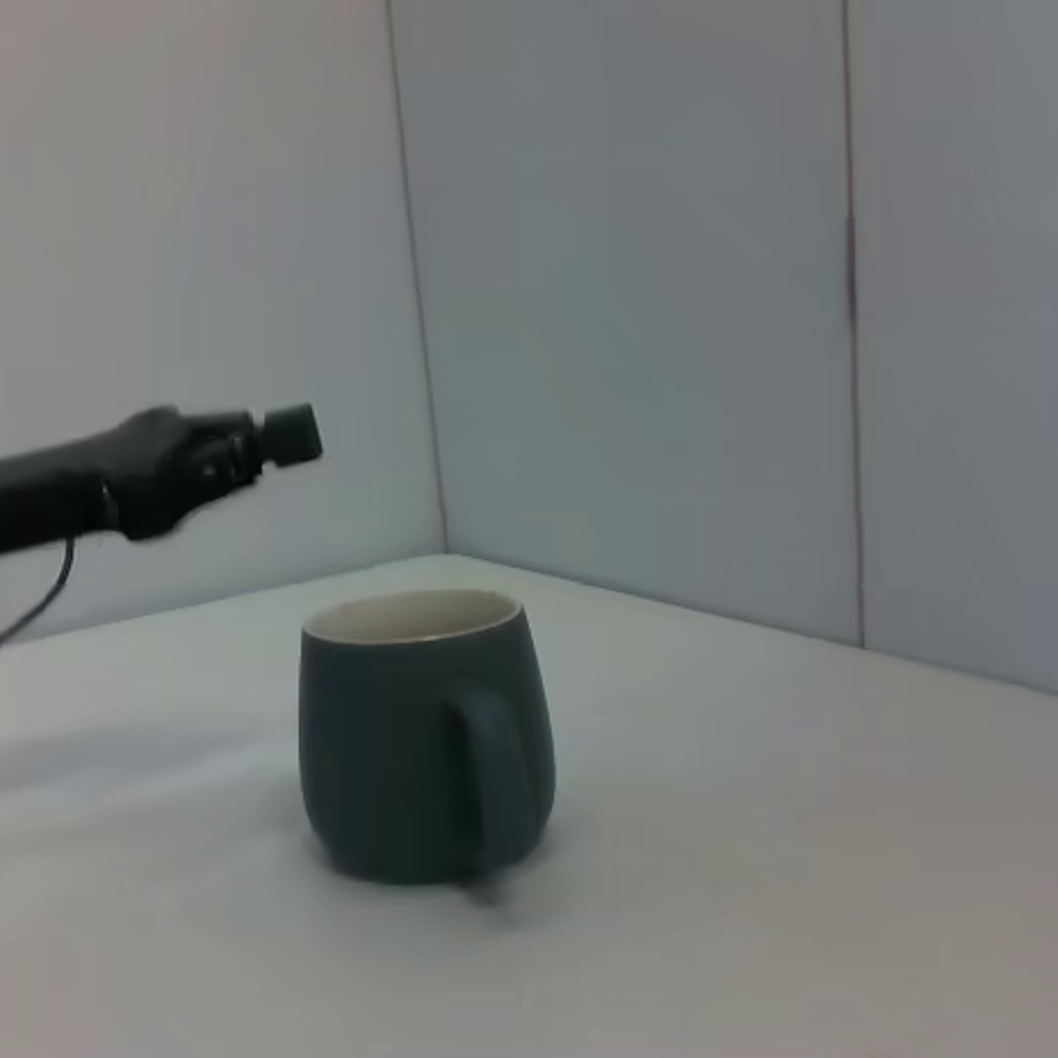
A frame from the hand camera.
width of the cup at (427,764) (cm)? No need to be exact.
approximately 9 cm
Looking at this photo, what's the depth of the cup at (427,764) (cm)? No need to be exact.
approximately 48 cm
